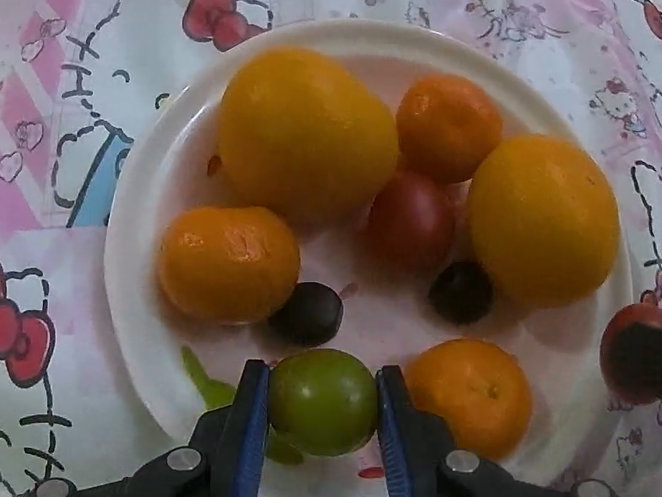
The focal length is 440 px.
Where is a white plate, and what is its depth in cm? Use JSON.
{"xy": [147, 206], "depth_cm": 13.9}
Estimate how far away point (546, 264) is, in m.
0.13
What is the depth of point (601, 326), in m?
0.15
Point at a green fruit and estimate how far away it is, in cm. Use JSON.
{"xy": [323, 411], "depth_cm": 10.7}
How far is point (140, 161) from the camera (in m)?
0.14
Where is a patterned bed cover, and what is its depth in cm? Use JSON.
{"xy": [102, 107], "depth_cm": 15.5}
